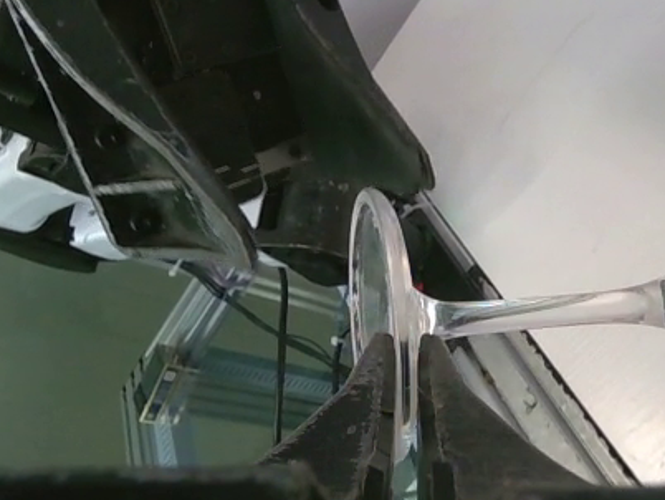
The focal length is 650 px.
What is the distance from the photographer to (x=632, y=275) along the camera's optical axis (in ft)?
1.279

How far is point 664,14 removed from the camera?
1.407 ft

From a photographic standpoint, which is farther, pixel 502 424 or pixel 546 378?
pixel 546 378

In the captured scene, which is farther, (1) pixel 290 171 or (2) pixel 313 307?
(2) pixel 313 307

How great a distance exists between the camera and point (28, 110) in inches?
12.10

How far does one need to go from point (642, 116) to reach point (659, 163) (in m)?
0.039

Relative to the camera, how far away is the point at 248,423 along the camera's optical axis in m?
0.973

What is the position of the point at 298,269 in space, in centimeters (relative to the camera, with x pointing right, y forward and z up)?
(-2.4, 48.6, -1.4)

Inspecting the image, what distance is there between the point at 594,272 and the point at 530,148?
126mm

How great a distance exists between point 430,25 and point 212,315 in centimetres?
45.5

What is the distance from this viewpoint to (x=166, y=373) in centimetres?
86.6

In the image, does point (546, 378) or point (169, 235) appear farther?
point (546, 378)

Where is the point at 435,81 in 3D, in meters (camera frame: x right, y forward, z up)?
(0.100, 0.619, 0.161)

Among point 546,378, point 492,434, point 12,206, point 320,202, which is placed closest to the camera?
point 492,434

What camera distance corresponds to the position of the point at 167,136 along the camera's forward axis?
0.624 feet

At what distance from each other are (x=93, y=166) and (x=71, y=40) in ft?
0.132

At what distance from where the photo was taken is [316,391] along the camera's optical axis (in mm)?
641

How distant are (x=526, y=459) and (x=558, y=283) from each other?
380 mm

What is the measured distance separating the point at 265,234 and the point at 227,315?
42.9cm

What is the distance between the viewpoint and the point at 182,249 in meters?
0.215

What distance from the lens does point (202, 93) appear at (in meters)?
0.239

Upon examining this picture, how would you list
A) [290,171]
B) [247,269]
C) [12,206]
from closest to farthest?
[247,269]
[290,171]
[12,206]

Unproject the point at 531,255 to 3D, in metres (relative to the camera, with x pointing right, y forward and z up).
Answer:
(0.146, 0.460, -0.004)
